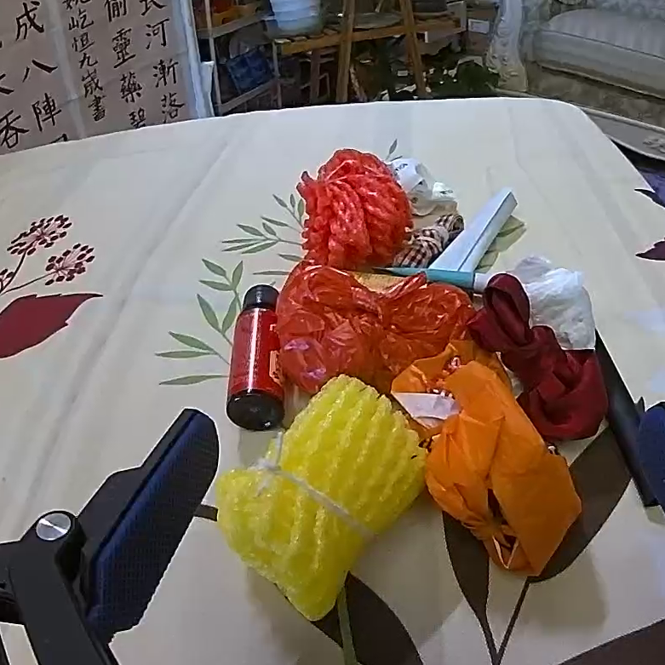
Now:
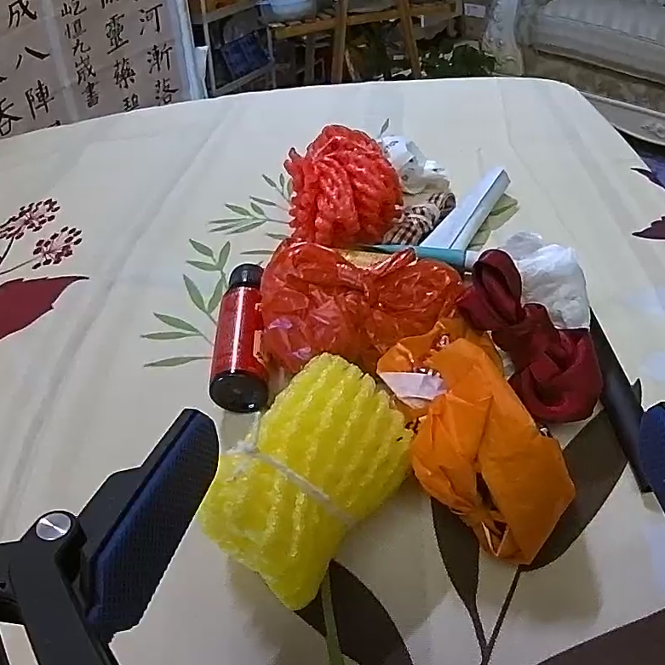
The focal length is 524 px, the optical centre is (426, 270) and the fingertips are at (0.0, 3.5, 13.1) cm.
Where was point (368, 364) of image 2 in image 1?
[382, 384]
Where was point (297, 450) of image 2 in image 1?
[318, 467]
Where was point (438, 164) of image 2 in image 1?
[447, 186]
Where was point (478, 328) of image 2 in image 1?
[488, 349]
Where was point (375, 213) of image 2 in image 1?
[387, 235]
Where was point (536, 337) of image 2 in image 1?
[543, 358]
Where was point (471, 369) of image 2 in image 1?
[483, 390]
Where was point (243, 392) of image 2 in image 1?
[259, 411]
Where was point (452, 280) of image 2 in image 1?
[462, 303]
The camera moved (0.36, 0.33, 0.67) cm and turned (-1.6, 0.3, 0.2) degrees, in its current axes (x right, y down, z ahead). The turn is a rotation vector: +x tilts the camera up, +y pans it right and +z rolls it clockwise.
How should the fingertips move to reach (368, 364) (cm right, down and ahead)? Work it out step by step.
In image 1: (382, 384)
Lens distortion: small
Without the rotation = (382, 384) rotated by (1.6, -0.3, -0.2) degrees = (380, 369)
Disparity in x = 380 - 368 = 12 px
Pixels from centre = 380 - 426 = -46 px
Depth = (focal length * move right - pixels from centre * move ahead) / disparity = (524 * 0.36 - (-46) * 0.67) / 12 = (188.64 - (-30.82)) / 12 = 219.46 / 12 = 18.3 cm
Right of the camera = (x - centre x) * depth / focal length = (368 - 426) * 18.3 / 524 = -2.0 cm
Down from the camera = (y - centre y) * depth / focal length = (364 - 270) * 18.3 / 524 = 3.3 cm
Offset = (right, down, depth) - fingertips = (-2.0, 3.3, 18.3) - (0.0, 3.5, 13.1) = (-2.0, -0.2, 5.2) cm
Would closing now pinch that exact spot? no
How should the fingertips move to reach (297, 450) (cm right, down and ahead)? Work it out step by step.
In image 1: (318, 467)
Lens distortion: noticeable, but triangulation still works here
Without the rotation = (318, 467) rotated by (1.6, -0.3, -0.2) degrees = (317, 451)
Disparity in x = 317 - 297 = 20 px
Pixels from centre = 317 - 426 = -109 px
Depth = (focal length * move right - pixels from centre * move ahead) / disparity = (524 * 0.36 - (-109) * 0.67) / 20 = (188.64 - (-73.03)) / 20 = 261.67 / 20 = 13.1 cm
Right of the camera: about -3.5 cm
Down from the camera: about 4.8 cm
Offset = (right, down, depth) - fingertips = (-3.5, 4.8, 13.1) - (0.0, 3.5, 13.1) = (-3.5, 1.3, 0.0) cm
Would closing now pinch that exact spot? maybe
